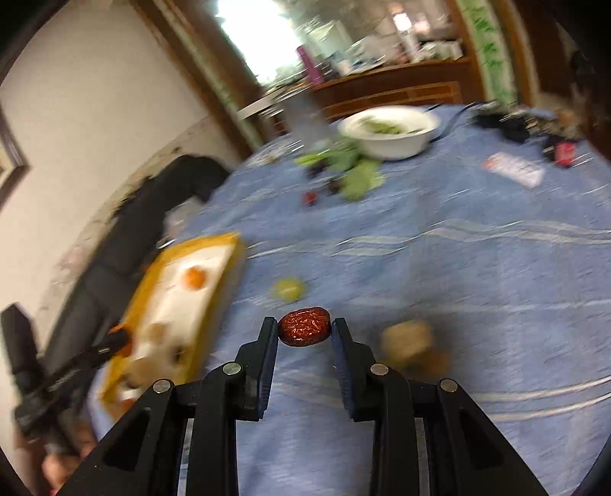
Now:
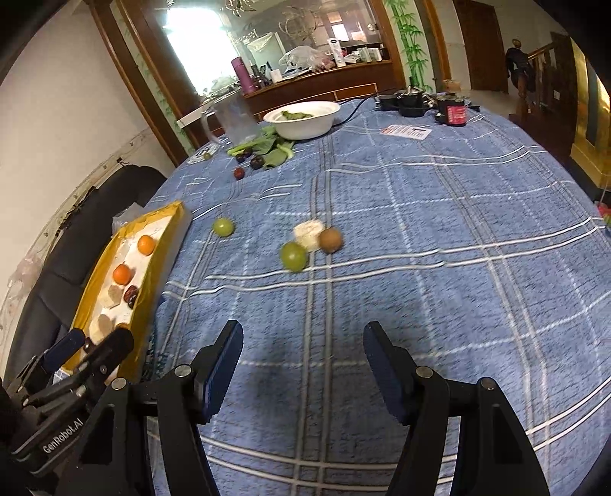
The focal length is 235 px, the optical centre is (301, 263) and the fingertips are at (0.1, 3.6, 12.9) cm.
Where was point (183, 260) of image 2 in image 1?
[238, 320]
